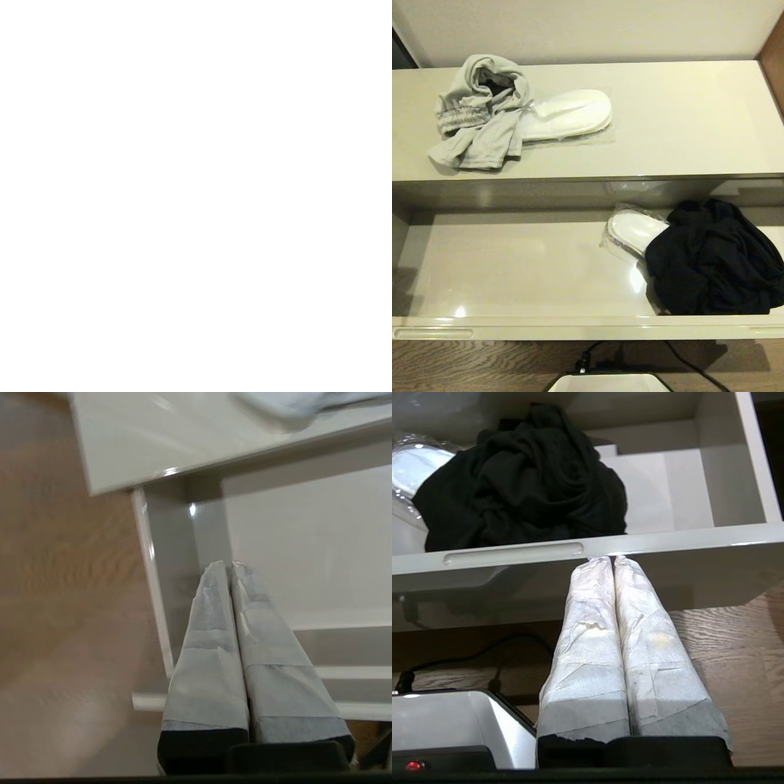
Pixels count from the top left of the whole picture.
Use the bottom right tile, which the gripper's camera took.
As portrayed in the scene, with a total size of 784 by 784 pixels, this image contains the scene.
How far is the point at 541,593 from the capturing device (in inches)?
15.30

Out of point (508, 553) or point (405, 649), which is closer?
point (508, 553)

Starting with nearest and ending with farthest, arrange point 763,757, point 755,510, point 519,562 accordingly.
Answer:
1. point 519,562
2. point 755,510
3. point 763,757

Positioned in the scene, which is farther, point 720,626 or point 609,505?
point 720,626

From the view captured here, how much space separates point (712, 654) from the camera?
851 mm

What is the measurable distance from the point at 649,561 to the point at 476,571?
158 mm

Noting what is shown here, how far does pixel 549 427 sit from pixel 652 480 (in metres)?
0.180

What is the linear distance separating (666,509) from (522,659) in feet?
1.761

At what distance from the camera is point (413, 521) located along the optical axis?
56.5 cm

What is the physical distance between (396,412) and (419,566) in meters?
0.355

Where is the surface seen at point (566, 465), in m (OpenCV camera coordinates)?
(-0.025, -0.143, 0.412)

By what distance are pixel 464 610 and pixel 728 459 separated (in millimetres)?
384

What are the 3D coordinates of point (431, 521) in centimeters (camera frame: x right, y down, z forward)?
(-21.4, -9.0, 47.6)

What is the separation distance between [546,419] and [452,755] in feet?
1.836

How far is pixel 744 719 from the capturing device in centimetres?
80.5

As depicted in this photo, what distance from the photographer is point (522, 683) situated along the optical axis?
0.868 meters

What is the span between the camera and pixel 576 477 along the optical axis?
0.403 meters

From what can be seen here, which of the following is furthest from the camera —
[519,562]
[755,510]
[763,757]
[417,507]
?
[763,757]

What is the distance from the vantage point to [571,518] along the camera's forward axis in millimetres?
408

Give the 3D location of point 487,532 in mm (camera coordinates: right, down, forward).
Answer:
(-120, -66, 422)

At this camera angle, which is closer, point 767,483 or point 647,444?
point 767,483

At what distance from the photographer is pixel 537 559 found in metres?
0.308

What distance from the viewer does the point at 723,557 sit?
32.6 centimetres
